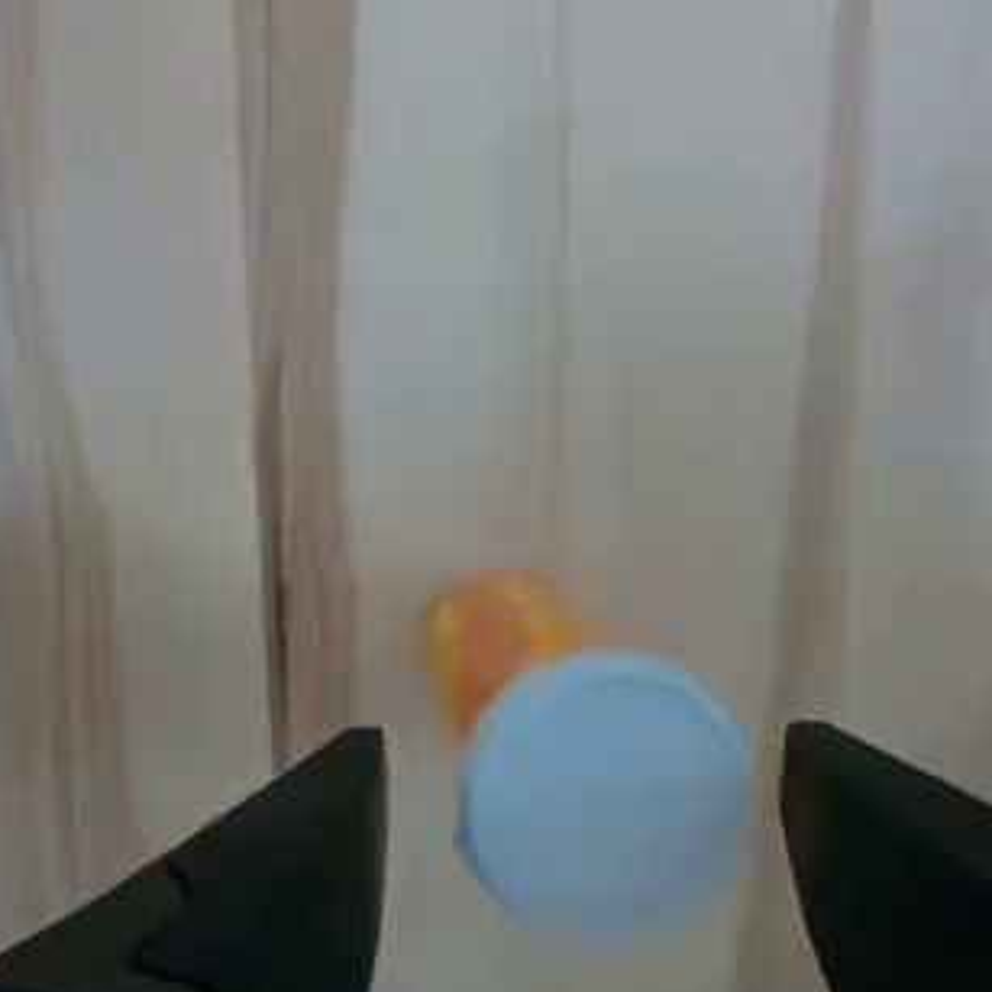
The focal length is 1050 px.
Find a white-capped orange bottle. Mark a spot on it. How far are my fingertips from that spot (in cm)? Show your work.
Where the fingertips would meet: pixel (586, 774), depth: about 11.0 cm
White-capped orange bottle: pixel (583, 777), depth: about 9.5 cm
Ahead = object depth - fingertip depth = 9.5 - 11.0 = -1.5 cm
Right of the fingertips: about -0.2 cm
Down from the fingertips: about -0.2 cm
Distance = sqrt(ahead^2 + right^2 + down^2) = sqrt((-1.5)^2 + (-0.2)^2 + (-0.2)^2) = 1.5 cm
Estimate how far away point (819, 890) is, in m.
0.10
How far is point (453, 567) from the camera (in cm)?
15.2
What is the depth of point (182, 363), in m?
0.14
